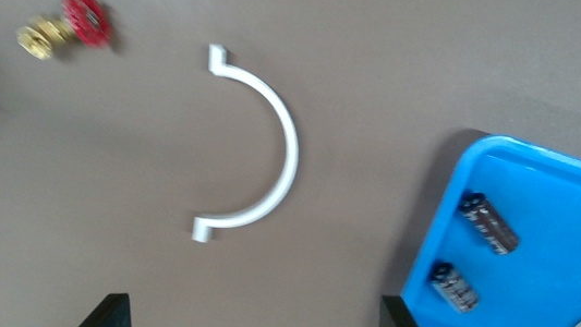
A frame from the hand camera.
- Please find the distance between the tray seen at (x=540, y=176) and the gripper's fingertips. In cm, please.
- Looks like 38.5 cm.
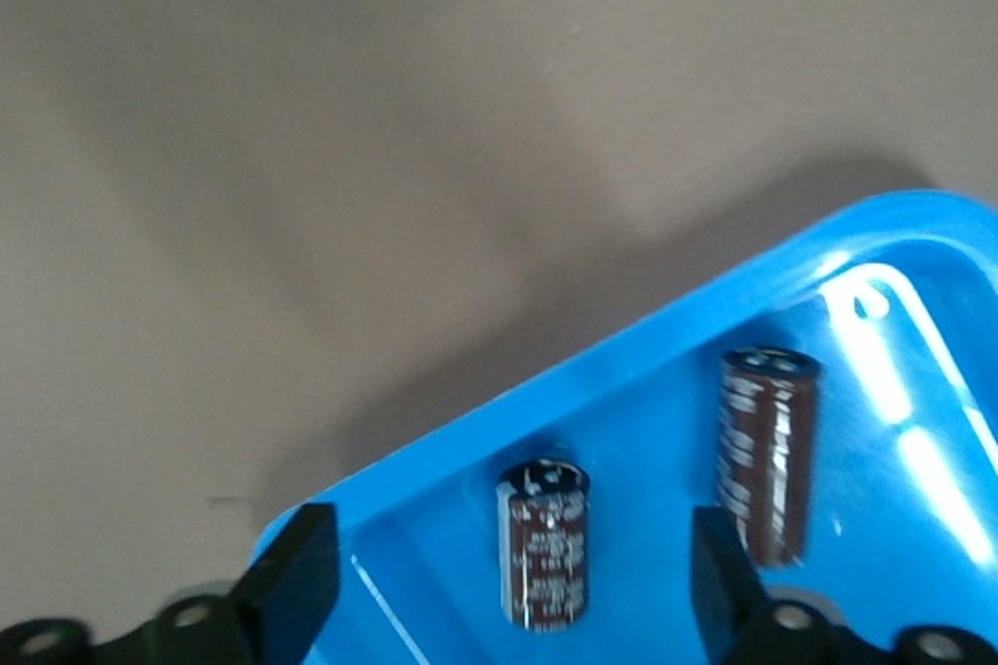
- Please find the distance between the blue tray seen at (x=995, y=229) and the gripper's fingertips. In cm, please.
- Looks like 14.5 cm.
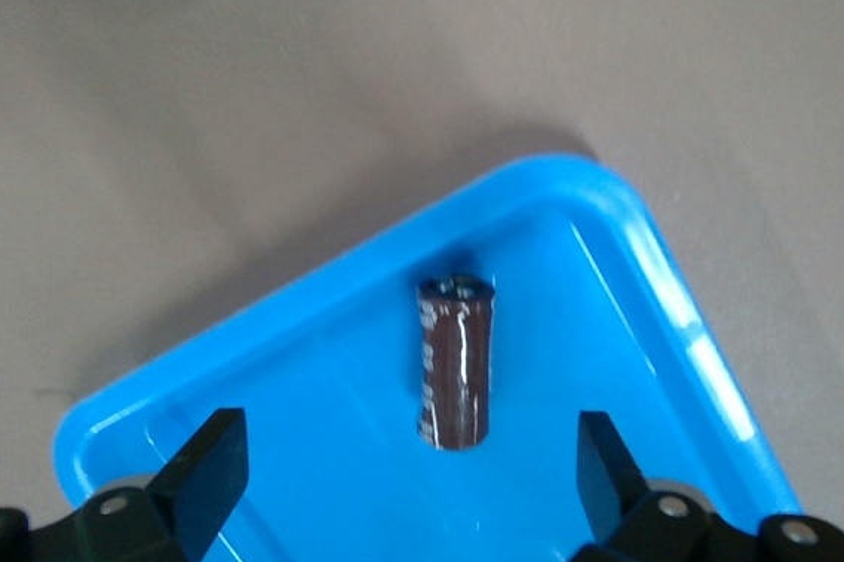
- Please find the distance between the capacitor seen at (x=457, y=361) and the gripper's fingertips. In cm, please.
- Looks like 5.0 cm.
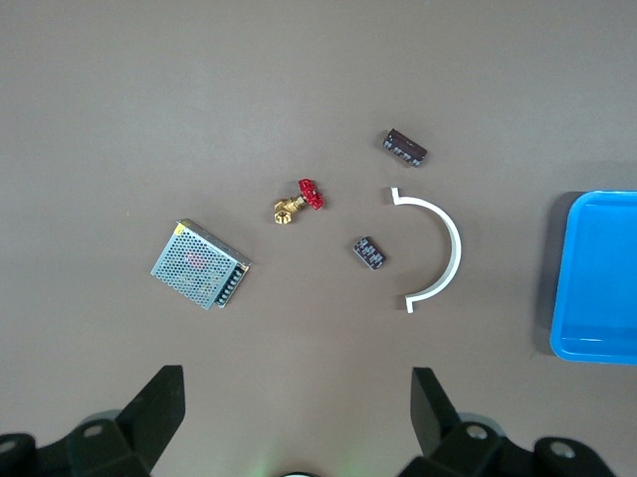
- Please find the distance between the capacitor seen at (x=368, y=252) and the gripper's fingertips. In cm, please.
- Looks like 43.5 cm.
